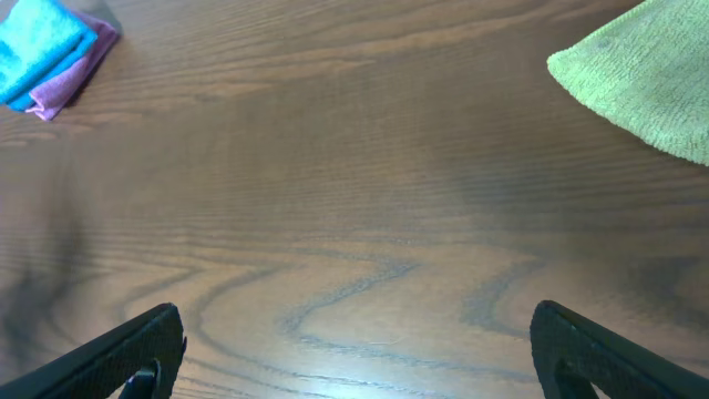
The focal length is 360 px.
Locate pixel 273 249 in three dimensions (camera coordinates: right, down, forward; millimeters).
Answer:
(-66, 44, 304)

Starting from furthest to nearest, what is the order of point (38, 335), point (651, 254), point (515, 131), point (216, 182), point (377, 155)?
point (38, 335) > point (216, 182) > point (377, 155) > point (515, 131) > point (651, 254)

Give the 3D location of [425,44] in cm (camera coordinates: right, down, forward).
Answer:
(6.4, -13.1, 30.6)

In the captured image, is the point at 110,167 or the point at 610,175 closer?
the point at 610,175

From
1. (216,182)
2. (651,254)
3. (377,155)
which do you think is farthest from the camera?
(216,182)

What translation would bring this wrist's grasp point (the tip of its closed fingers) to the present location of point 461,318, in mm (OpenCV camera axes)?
(73, 45, 142)

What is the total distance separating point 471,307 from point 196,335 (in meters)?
0.229

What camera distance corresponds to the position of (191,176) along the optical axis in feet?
1.190

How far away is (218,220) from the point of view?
334mm

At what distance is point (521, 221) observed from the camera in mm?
240

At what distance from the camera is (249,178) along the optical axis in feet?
1.096

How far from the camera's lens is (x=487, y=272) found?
239mm

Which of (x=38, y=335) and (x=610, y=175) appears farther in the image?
(x=38, y=335)

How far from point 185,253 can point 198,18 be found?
0.288 m

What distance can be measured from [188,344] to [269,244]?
0.367 feet

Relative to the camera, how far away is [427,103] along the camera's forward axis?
290 millimetres

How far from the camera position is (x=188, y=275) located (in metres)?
0.329

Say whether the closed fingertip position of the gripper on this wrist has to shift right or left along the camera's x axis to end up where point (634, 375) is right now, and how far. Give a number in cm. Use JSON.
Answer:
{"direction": "right", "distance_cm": 4.8}

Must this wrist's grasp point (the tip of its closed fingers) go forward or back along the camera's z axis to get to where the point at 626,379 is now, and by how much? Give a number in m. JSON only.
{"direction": "back", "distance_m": 0.034}

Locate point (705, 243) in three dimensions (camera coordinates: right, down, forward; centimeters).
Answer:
(20.0, 2.6, 20.2)

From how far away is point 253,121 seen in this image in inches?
13.91

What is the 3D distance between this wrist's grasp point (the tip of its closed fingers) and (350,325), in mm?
177

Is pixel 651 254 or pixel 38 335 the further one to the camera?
pixel 38 335

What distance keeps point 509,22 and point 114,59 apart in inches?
19.03

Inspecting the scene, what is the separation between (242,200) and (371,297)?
0.152 m

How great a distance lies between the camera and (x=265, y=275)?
300 mm

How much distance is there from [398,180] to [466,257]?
7.7cm
